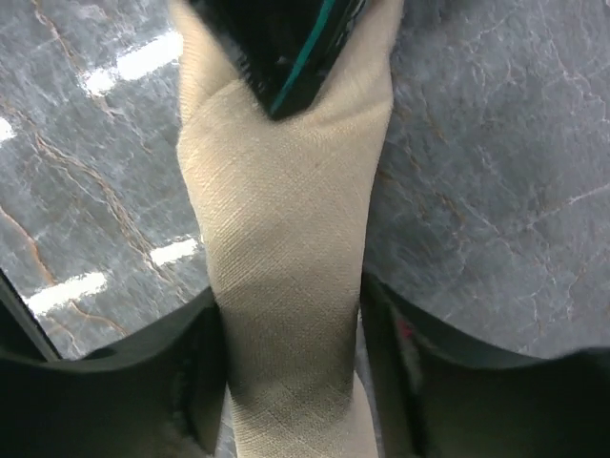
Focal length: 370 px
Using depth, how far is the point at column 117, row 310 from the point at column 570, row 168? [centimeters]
18.9 cm

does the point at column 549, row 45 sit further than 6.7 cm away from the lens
yes

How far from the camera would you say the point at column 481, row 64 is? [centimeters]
12.6 cm

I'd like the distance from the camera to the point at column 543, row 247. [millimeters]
147 mm

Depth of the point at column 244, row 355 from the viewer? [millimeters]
116 mm

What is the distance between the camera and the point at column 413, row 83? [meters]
0.128 m

